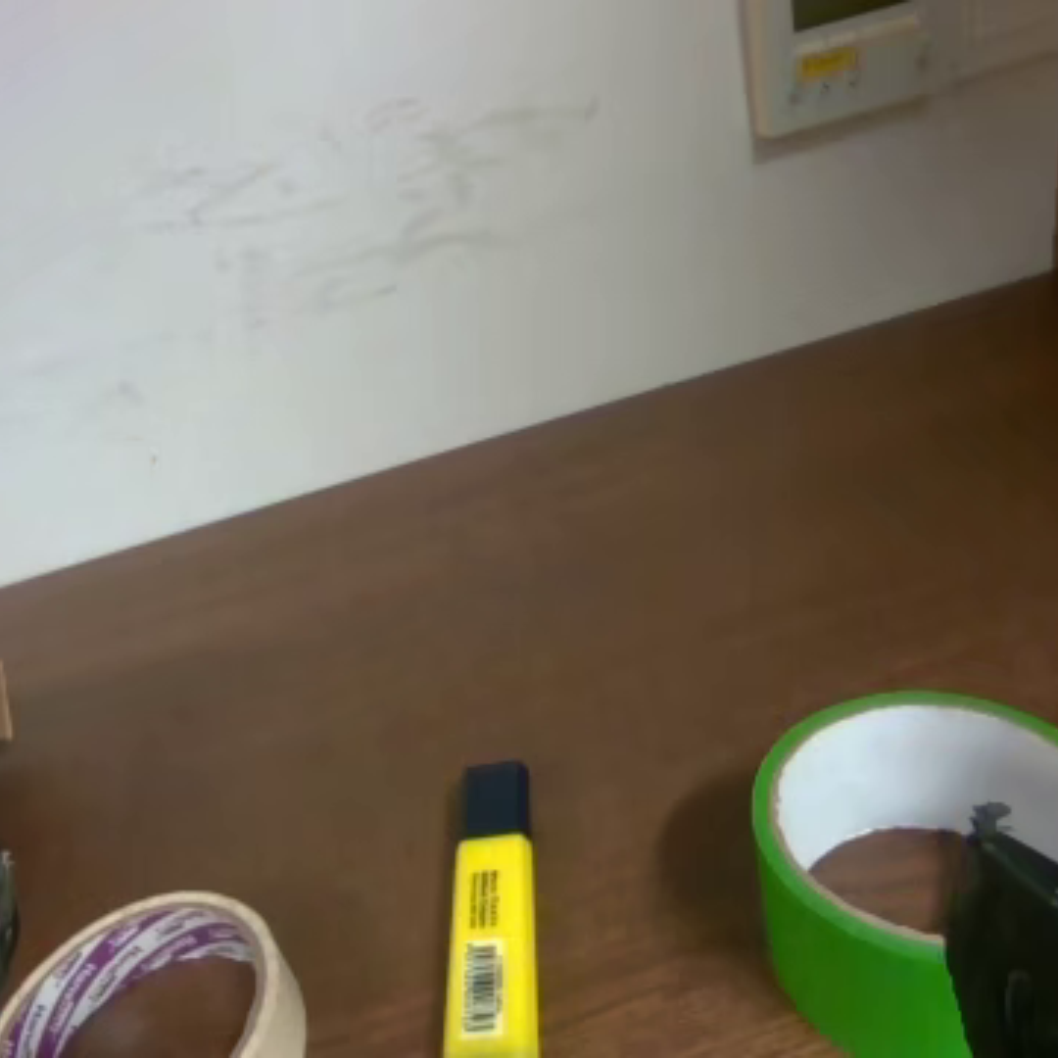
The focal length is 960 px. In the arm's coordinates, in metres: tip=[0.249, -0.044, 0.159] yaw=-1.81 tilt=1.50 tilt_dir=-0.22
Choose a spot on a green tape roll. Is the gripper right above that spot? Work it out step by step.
Green tape roll: at (897, 759)
Going straight down, the gripper lands: below the picture
Gap right in the picture ≈ 0.091 m
Gap up in the picture ≈ 0.147 m
Picture right, in the arm's axes = (cos(yaw), sin(yaw)) = (cos(-1.81), sin(-1.81)) = (-0.237, -0.972)
Picture up, in the arm's axes = (-sin(yaw), cos(yaw)) = (0.972, -0.237)
Move = gap right × picture right + gap up × picture up = 0.091 × (-0.237, -0.972) + 0.147 × (0.972, -0.237) = (0.121, -0.123) m
New position = tip + move = (0.249, -0.044) + (0.121, -0.123) = (0.370, -0.167) m
Length of the move = √(0.121² + (-0.123)²) = 0.173 m
Lined up (within 0.02 m)? 0.173 ≥ 0.02, so no
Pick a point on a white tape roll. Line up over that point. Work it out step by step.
White tape roll: at (180, 927)
Going straight down, the gripper lands: below the picture
Gap right in the picture ≈ -0.138 m
Gap up in the picture ≈ 0.138 m
Picture right, in the arm's axes = (cos(yaw), sin(yaw)) = (cos(-1.81), sin(-1.81)) = (-0.237, -0.972)
Picture up, in the arm's axes = (-sin(yaw), cos(yaw)) = (0.972, -0.237)
Move = gap right × picture right + gap up × picture up = -0.138 × (-0.237, -0.972) + 0.138 × (0.972, -0.237) = (0.167, 0.101) m
New position = tip + move = (0.249, -0.044) + (0.167, 0.101) = (0.416, 0.057) m
Length of the move = √(0.167² + 0.101²) = 0.195 m
Lined up before the move (within 0.02 m)? 0.195 ≥ 0.02, so no
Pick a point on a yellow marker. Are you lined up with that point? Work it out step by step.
Yellow marker: at (495, 886)
Going straight down, the gripper lands: below the picture
Gap right in the picture ≈ -0.033 m
Gap up in the picture ≈ 0.136 m
Picture right, in the arm's axes = (cos(yaw), sin(yaw)) = (cos(-1.81), sin(-1.81)) = (-0.237, -0.972)
Picture up, in the arm's axes = (-sin(yaw), cos(yaw)) = (0.972, -0.237)
Move = gap right × picture right + gap up × picture up = -0.033 × (-0.237, -0.972) + 0.136 × (0.972, -0.237) = (0.140, 0.000) m
New position = tip + move = (0.249, -0.044) + (0.140, 0.000) = (0.389, -0.044) m
Length of the move = √(0.140² + 0.000²) = 0.140 m
Lined up (within 0.02 m)? 0.140 ≥ 0.02, so no
